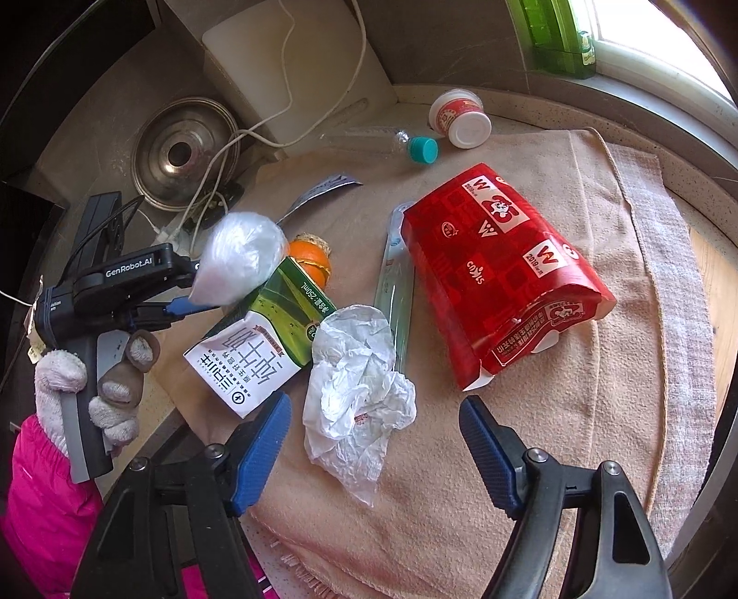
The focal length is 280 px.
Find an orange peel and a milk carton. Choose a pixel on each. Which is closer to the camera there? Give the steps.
Orange peel: pixel (312, 258), depth ~ 23.0 cm
Milk carton: pixel (268, 337), depth ~ 18.7 cm
Depths: 18.7 < 23.0
Closer to the camera: milk carton
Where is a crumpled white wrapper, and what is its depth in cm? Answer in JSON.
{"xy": [355, 392], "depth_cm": 15.3}
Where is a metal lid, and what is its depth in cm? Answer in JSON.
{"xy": [182, 150], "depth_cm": 47.4}
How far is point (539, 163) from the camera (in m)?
0.22
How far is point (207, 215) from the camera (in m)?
0.53
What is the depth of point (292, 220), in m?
0.35
